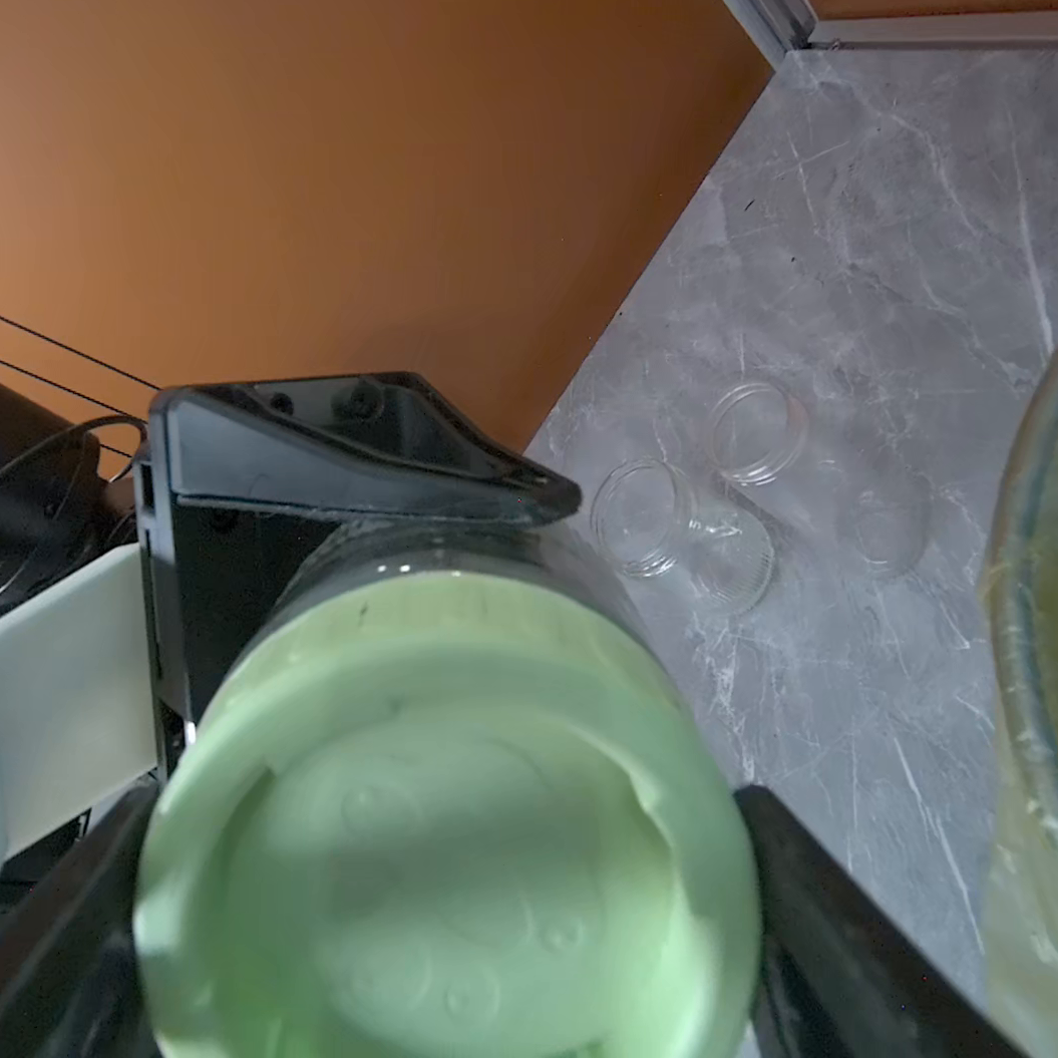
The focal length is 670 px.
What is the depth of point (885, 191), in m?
0.541
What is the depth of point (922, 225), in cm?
50.7
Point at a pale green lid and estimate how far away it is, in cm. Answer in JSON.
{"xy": [445, 854], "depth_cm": 8.7}
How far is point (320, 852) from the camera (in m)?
0.086
